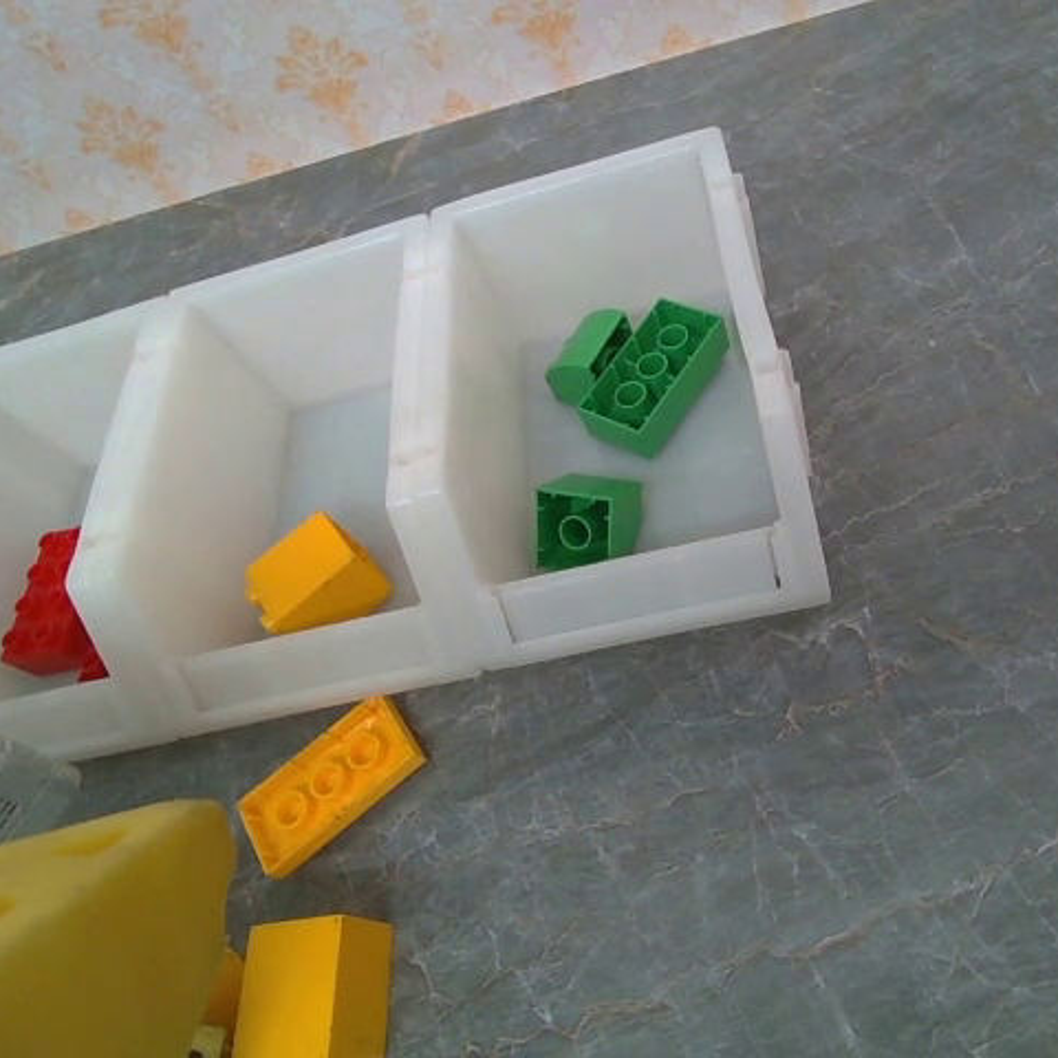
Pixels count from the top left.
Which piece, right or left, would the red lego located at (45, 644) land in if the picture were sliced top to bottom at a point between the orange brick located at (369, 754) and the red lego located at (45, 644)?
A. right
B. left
B

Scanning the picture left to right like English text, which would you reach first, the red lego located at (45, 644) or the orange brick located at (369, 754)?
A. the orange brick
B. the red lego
B

